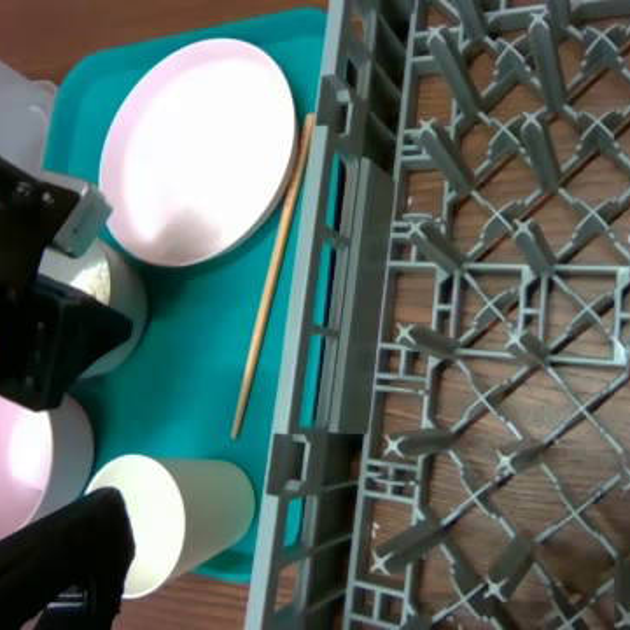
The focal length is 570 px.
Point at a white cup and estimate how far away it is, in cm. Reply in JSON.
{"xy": [188, 496], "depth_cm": 31.3}
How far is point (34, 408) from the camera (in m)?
0.316
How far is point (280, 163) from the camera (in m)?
0.422
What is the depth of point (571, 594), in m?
0.301
